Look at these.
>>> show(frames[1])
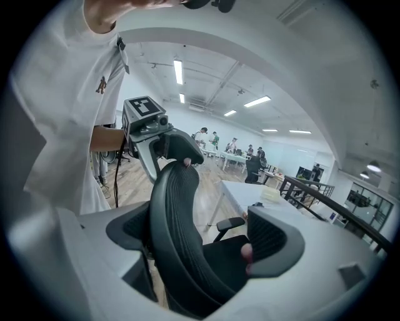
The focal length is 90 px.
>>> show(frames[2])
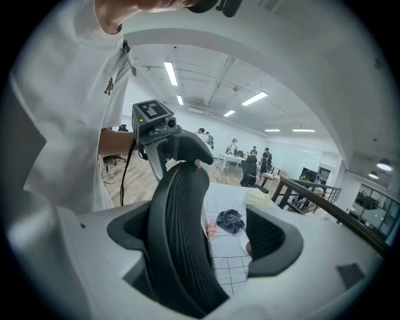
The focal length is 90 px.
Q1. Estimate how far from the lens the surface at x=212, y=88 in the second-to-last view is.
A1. Around 3.49 meters.

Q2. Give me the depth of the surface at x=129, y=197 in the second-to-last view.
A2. Approximately 1.25 meters.

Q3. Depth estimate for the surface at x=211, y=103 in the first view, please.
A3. Estimated at 5.05 meters.

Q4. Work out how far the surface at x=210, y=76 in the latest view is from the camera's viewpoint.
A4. The depth is 2.30 meters.

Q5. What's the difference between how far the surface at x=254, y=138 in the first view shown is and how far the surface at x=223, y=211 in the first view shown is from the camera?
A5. Close to 4.08 meters.

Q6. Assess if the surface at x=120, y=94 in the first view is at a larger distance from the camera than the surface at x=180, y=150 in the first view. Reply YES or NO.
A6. YES

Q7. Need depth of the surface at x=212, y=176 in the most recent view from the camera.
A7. I'd say 3.20 meters.

